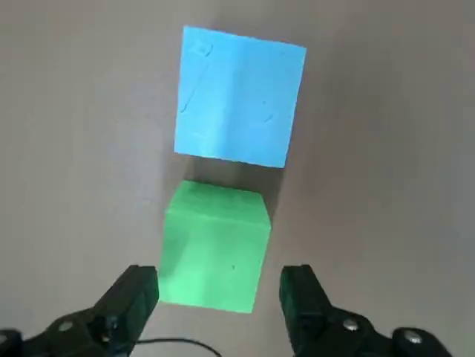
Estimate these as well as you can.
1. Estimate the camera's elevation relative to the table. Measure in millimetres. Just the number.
206
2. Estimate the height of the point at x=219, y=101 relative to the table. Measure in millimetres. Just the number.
57
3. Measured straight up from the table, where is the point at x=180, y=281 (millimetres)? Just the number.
56
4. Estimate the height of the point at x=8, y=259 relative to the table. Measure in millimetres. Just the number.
0
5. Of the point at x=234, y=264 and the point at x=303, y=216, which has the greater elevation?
point at x=234, y=264
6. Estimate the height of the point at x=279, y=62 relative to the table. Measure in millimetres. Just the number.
56
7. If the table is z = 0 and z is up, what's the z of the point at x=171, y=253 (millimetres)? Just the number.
56
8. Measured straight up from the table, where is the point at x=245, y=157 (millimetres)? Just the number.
57
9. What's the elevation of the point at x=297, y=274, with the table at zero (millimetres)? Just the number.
97
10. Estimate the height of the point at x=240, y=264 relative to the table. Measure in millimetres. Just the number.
56
